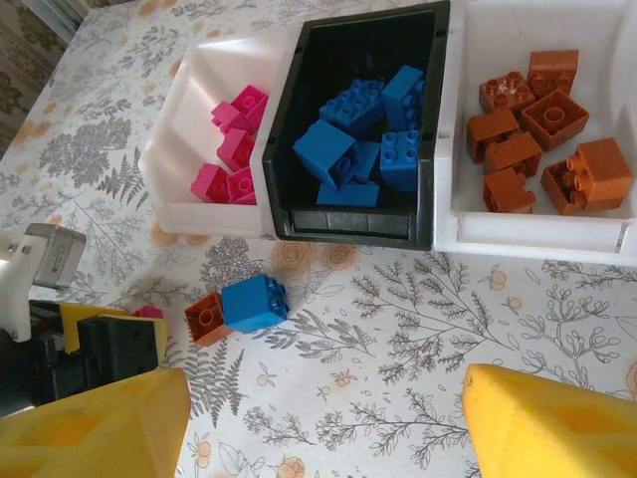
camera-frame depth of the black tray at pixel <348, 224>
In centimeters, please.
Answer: 28.5 centimeters.
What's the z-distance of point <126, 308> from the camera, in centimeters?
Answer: It's 37.2 centimeters away.
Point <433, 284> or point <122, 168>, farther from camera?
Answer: Point <122, 168> lies farther out.
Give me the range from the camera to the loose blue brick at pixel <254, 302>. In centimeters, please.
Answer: The camera is 29.3 centimeters from the loose blue brick at pixel <254, 302>.
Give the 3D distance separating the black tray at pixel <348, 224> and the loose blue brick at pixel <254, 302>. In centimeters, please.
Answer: About 9.2 centimeters, straight-line.
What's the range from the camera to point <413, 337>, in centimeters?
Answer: 27.6 centimeters from the camera.
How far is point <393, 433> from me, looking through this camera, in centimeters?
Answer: Roughly 25.6 centimeters from the viewpoint.
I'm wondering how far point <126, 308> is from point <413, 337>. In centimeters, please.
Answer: 27.0 centimeters or so.
